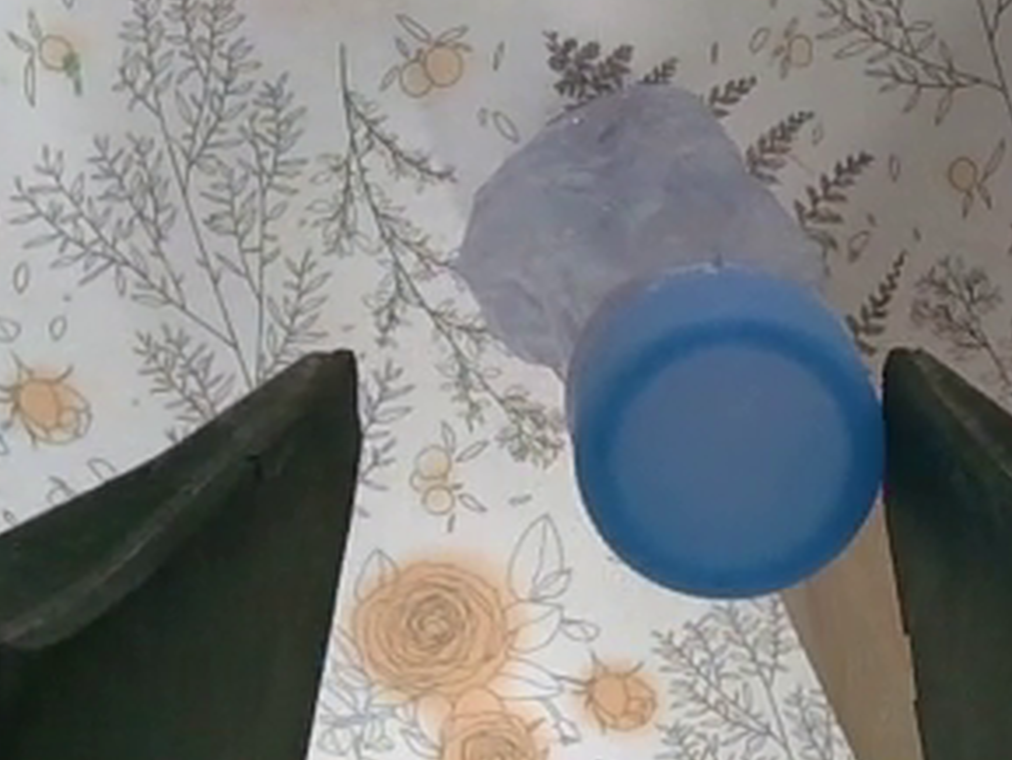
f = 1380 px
> To get the bottle seen at (712, 362) out of the picture by the longest sideways route, do I slide it left or right?
Left
> Moving sideways, through which edge could the blue cap seen at (726, 439) leave the frame after the shorter trip: right or left?
Right
